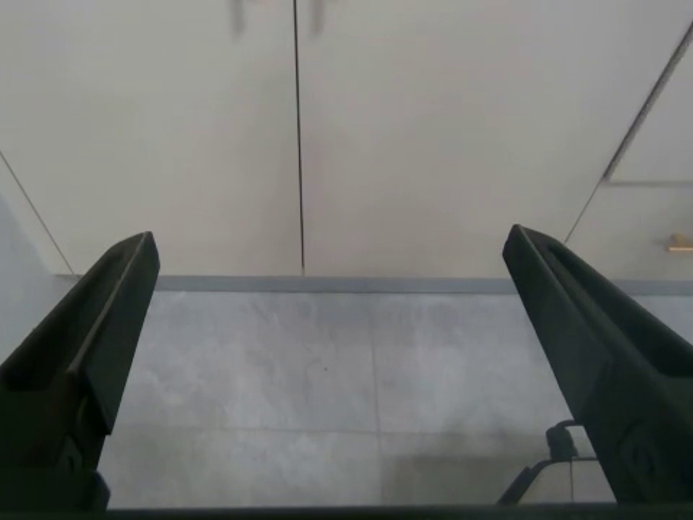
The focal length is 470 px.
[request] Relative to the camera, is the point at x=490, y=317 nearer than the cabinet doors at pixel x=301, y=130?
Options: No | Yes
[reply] No
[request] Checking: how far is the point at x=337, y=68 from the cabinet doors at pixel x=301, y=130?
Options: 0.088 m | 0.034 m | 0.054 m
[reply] 0.088 m
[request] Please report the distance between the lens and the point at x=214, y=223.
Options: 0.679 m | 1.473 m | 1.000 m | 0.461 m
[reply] 0.679 m
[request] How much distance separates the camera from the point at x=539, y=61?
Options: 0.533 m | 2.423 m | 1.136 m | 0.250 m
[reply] 0.533 m
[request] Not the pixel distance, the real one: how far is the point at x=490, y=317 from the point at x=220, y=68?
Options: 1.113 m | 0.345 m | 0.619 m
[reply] 0.619 m
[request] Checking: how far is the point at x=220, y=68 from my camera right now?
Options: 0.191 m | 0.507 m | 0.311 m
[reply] 0.507 m
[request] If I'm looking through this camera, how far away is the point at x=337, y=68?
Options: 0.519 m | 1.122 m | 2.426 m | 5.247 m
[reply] 0.519 m
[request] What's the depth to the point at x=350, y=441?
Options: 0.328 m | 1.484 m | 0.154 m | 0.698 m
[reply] 0.698 m
